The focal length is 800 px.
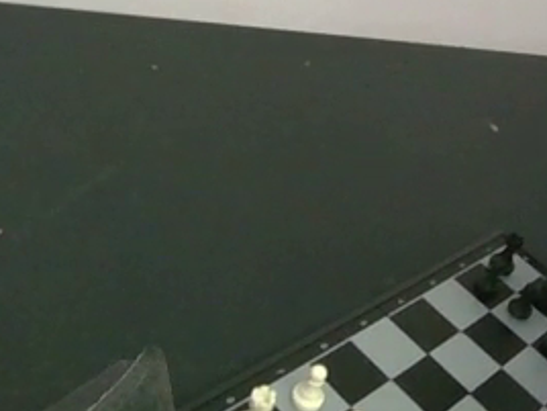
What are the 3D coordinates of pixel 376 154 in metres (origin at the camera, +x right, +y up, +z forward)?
(0.080, 0.040, 0.619)

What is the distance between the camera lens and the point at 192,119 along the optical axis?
59.2cm

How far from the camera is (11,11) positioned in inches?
25.25

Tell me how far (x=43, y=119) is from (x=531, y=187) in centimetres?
37.3

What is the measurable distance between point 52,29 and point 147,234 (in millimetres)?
229

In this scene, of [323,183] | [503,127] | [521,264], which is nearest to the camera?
[521,264]

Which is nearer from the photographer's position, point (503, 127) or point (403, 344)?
point (403, 344)

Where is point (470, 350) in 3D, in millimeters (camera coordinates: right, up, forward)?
(113, -83, 457)

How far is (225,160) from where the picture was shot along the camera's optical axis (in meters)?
0.565

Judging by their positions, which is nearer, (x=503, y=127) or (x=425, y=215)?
(x=425, y=215)

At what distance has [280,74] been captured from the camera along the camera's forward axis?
0.674 meters

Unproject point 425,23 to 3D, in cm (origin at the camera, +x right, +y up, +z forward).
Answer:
(16.0, 19.3, 82.7)

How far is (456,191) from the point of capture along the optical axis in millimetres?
607

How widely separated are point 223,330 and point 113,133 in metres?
0.176

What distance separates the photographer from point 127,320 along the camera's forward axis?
1.440 feet

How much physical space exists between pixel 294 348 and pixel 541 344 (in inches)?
6.12

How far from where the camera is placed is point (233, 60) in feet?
2.204

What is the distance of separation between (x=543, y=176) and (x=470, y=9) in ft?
0.839

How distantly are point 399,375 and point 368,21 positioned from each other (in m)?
0.465

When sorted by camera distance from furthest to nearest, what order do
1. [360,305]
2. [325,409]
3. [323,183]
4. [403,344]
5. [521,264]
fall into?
[323,183], [521,264], [360,305], [403,344], [325,409]

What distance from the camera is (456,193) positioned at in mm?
605

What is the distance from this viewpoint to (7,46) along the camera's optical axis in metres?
0.606
